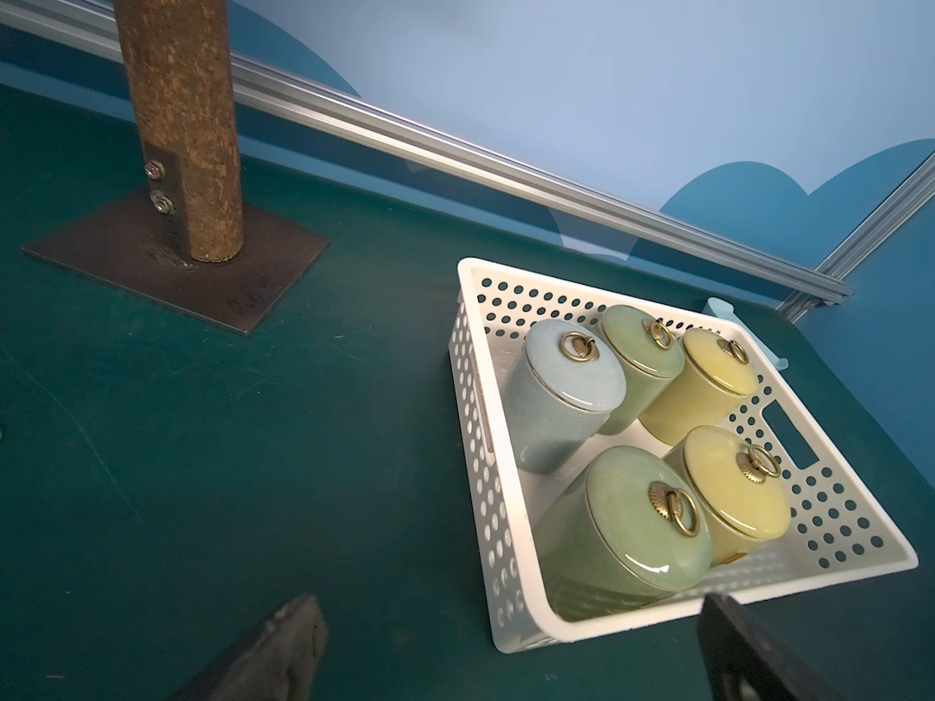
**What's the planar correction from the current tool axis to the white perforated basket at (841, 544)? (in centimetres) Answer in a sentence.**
The sideways and vertical offset from the gripper's axis to the white perforated basket at (841, 544) is 27.8 cm to the right and 17.8 cm down.

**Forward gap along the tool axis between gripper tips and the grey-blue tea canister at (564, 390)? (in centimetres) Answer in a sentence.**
The forward offset of the grey-blue tea canister at (564, 390) from the gripper's fingertips along the approach axis is 15.3 cm.

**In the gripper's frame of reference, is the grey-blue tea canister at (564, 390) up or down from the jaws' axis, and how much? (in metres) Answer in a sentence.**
In the gripper's frame, the vertical correction needed to align with the grey-blue tea canister at (564, 390) is 0.029 m down.

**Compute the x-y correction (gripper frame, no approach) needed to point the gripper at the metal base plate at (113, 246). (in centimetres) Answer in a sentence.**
To center the metal base plate at (113, 246) on the tool axis, the gripper moves 28.4 cm to the left and 4.1 cm up.

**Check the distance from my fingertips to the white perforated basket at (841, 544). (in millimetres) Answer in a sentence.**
The gap from the gripper tips to the white perforated basket at (841, 544) is around 373 mm.

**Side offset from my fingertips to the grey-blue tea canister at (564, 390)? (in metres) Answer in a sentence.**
The TCP must translate sideways to align with the grey-blue tea canister at (564, 390), by 0.032 m to the right.

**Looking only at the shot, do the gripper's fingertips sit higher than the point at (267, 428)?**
No.

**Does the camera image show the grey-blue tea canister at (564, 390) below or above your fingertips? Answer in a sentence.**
The grey-blue tea canister at (564, 390) appears above the fingertips in the camera image.

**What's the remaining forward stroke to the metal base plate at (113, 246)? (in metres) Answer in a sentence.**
Along where the gripper points, the separation between its tips and the metal base plate at (113, 246) is 0.227 m.

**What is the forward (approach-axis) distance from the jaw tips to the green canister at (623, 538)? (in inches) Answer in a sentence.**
Projected onto the approach axis, the distance from the fingertips to the green canister at (623, 538) comes to 3.0 in.

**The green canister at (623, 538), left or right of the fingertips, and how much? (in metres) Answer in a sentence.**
Lining my fingers up with the green canister at (623, 538) takes a sideways move of 0.054 m to the right.

